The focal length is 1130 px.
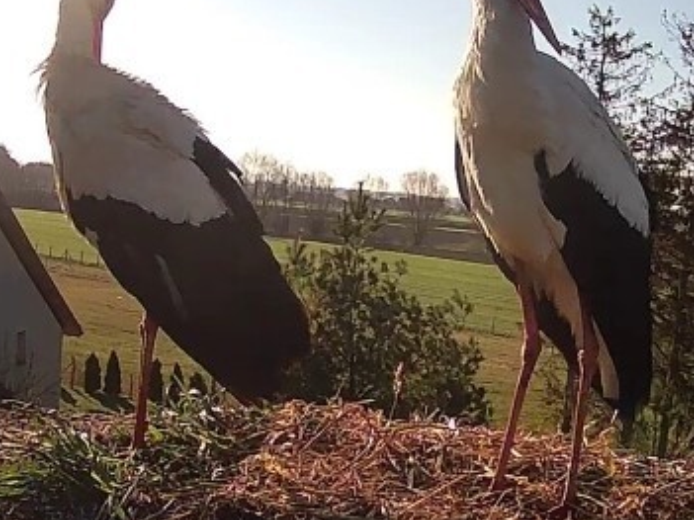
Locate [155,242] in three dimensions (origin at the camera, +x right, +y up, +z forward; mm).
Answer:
(-585, 53, 3668)

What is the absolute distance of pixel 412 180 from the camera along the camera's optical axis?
8.30 metres

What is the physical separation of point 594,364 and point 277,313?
109 centimetres

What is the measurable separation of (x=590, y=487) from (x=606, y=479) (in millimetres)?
122

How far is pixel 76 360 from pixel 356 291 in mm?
3006

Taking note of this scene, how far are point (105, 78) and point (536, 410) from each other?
32.9 ft

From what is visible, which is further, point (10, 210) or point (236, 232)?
point (10, 210)

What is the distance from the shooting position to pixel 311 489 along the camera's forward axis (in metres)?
3.04

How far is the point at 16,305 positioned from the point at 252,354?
16.5ft

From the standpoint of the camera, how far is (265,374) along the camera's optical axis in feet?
12.7

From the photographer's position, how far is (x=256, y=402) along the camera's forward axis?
3986 mm

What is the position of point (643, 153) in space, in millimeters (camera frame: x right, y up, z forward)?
(2974, 1086, 11118)

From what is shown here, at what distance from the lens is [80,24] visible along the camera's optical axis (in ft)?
11.9

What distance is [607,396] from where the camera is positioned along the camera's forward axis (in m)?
3.47

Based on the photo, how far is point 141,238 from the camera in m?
3.66

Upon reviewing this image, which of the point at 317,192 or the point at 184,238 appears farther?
the point at 317,192

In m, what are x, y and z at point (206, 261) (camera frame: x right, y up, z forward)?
(-0.43, -0.01, 3.69)

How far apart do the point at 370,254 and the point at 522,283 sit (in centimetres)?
565

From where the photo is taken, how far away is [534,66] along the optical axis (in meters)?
2.92

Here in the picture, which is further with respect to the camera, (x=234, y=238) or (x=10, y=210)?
(x=10, y=210)

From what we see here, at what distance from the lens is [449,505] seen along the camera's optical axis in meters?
3.04
